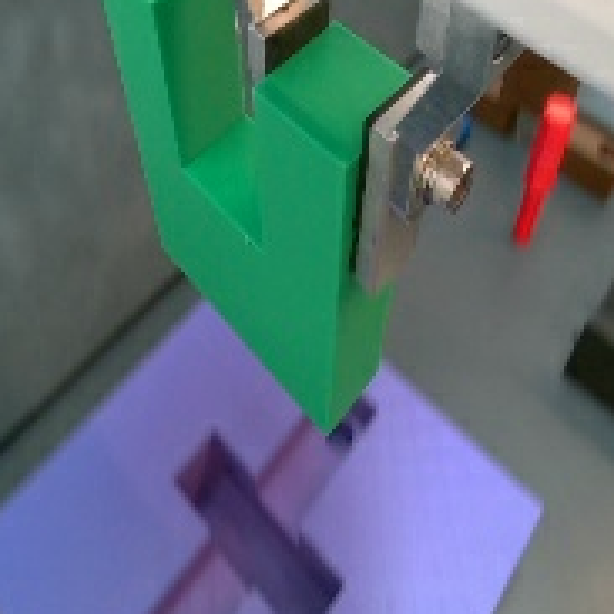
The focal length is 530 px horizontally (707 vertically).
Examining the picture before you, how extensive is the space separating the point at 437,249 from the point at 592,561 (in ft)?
0.711

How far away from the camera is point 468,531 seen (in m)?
0.287

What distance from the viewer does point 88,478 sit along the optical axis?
11.96 inches

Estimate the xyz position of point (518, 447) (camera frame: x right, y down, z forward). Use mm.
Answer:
(149, 74, 370)

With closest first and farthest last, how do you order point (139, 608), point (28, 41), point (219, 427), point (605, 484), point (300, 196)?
point (300, 196), point (139, 608), point (219, 427), point (605, 484), point (28, 41)

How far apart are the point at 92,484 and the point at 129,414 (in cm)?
3.8

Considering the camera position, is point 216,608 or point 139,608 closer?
point 139,608

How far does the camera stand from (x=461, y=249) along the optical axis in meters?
0.463

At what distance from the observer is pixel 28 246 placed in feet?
1.248

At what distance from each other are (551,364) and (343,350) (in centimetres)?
29.8

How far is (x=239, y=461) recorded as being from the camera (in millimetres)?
311

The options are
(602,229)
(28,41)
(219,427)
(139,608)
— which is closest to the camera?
(139,608)

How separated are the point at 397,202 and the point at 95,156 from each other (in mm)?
351

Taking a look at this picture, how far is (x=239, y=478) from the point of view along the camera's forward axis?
0.327 m

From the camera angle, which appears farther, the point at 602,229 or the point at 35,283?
the point at 602,229

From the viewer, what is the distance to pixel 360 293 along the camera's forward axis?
0.511ft

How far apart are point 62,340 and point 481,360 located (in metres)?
0.320

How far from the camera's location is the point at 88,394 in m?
0.395

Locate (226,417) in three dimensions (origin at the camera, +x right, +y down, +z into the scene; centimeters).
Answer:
(-5.0, 5.1, 32.3)

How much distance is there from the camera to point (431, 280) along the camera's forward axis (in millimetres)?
446

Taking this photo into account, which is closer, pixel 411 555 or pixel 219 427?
pixel 411 555

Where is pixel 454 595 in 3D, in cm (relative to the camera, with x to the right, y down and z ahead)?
(7.6, 11.2, 27.1)

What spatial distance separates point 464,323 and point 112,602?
0.967ft
